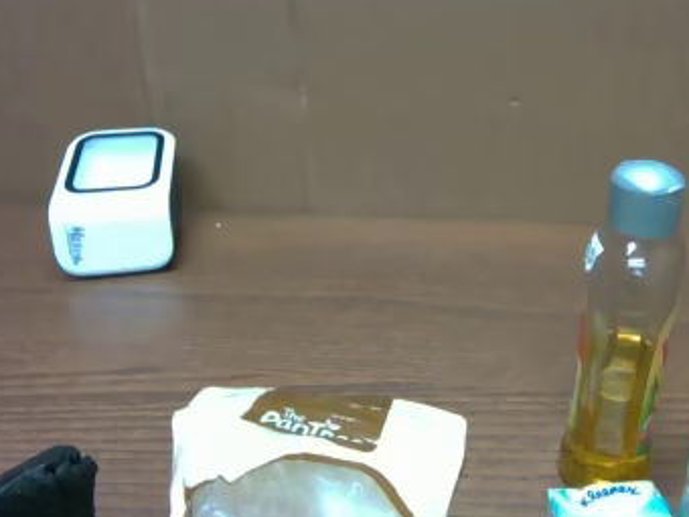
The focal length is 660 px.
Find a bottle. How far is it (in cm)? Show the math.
Pixel: (637, 244)
Endpoints: (583, 319), (669, 330)
Apparent size = sqrt((669 - 583)^2 + (330 - 319)^2) = 87 px
Actual size ≈ 3.7 cm
Depth = focal length * actual size / apparent size = 660 * 3.7 / 87 = 28.1 cm
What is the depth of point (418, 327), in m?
0.466
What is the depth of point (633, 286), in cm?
27.9
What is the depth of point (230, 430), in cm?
31.3
